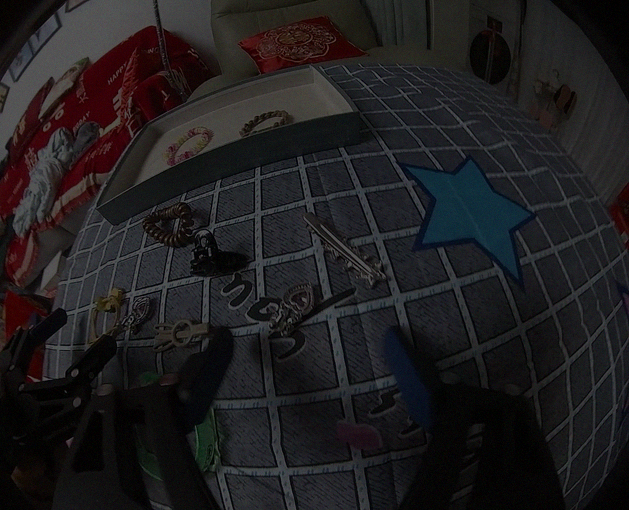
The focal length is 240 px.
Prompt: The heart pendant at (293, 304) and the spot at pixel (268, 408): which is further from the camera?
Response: The heart pendant at (293, 304)

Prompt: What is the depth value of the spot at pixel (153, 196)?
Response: 201 mm

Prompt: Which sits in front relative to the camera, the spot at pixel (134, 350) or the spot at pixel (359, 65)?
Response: The spot at pixel (134, 350)

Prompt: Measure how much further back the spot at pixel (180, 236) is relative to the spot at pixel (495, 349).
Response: 66 mm

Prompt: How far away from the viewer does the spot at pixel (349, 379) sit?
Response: 114 mm

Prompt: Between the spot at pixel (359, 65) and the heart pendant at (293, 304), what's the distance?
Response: 464 mm

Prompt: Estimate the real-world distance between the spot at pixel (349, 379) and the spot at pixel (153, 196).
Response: 236 mm

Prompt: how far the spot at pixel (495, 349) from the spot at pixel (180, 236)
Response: 231 mm

